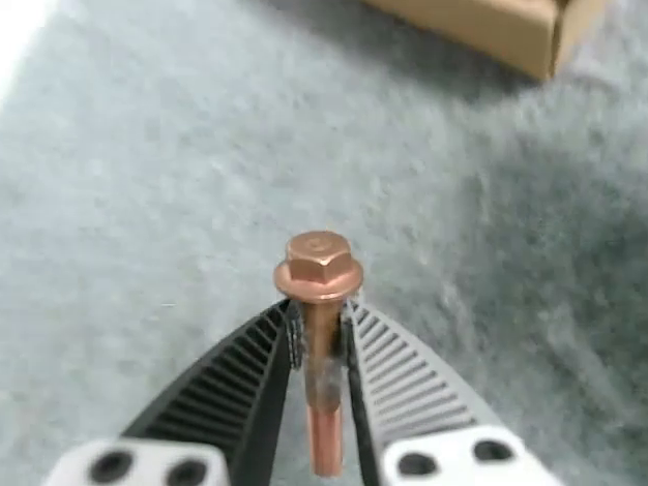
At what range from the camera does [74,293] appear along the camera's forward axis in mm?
280

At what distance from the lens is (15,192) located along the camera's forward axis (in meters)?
0.321

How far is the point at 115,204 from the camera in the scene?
0.279m

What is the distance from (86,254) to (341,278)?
0.729ft

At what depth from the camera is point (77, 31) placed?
1.055ft

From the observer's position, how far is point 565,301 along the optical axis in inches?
6.84

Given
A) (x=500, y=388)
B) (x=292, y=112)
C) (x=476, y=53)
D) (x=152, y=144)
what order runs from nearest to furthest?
(x=500, y=388) < (x=476, y=53) < (x=292, y=112) < (x=152, y=144)

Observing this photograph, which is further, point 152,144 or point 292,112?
point 152,144

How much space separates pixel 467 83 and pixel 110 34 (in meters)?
0.237

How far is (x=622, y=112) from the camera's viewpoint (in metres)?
0.177

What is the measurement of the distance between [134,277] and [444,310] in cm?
17.2

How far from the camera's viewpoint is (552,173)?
184 millimetres

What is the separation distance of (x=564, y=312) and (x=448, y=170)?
0.073 metres

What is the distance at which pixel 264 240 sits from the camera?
9.12 inches

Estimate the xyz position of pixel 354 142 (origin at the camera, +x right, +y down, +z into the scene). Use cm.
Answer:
(1.4, -4.8, 22.1)

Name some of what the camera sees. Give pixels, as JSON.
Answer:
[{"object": "copper bolt", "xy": [319, 271]}]

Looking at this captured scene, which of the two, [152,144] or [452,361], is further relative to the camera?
[152,144]

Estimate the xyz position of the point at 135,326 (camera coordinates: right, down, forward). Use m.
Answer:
(-0.103, 0.045, 0.256)
